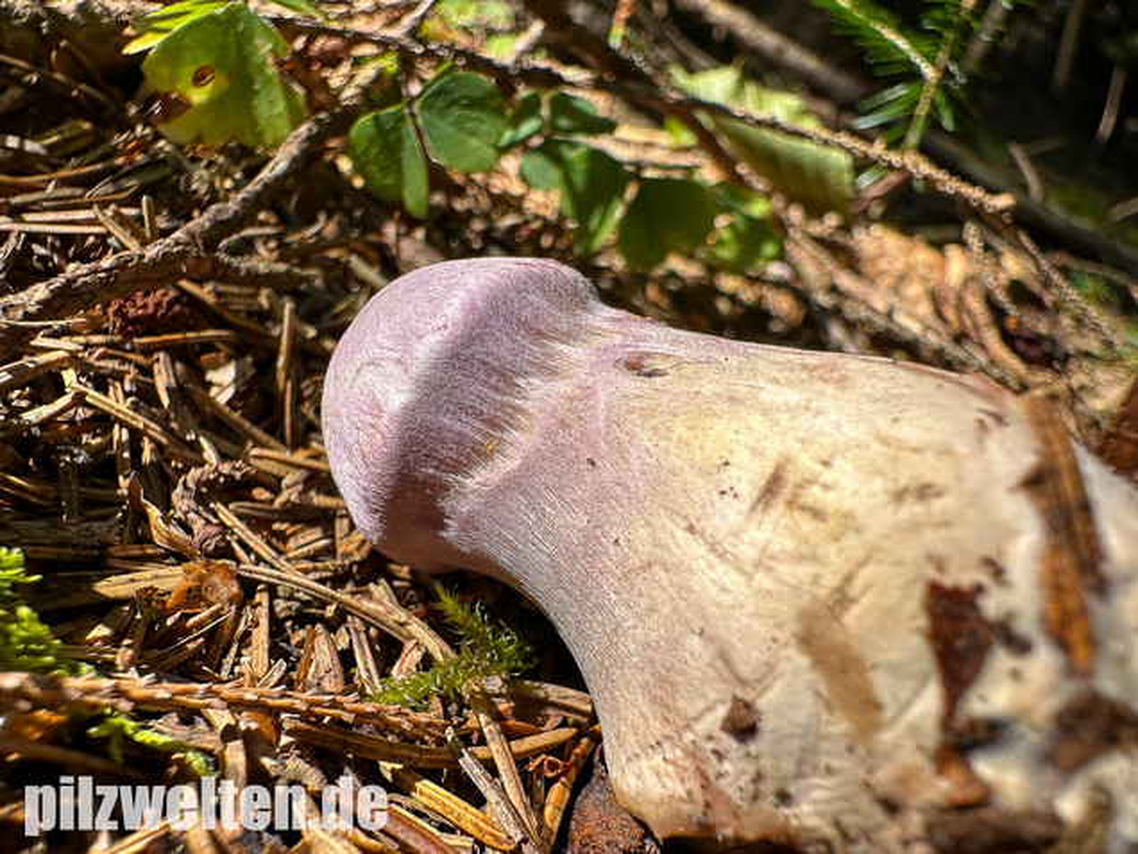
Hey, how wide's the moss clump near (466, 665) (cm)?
1.0
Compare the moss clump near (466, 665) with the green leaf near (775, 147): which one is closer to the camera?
moss clump
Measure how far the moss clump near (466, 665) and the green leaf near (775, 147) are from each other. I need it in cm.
8.6
